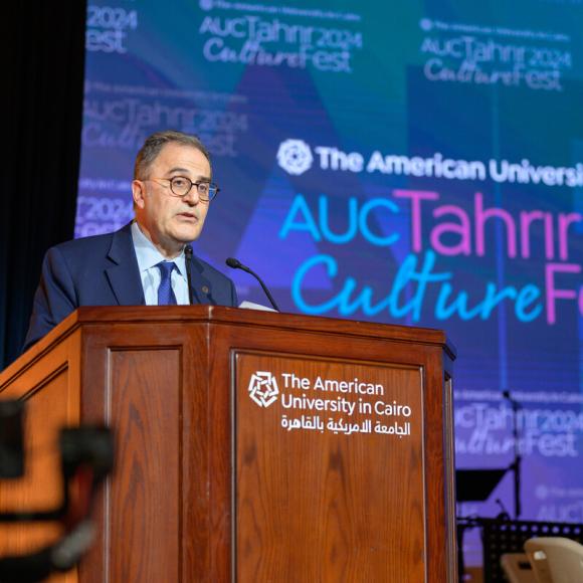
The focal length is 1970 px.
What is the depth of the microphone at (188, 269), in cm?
468.7
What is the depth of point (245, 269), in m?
4.864
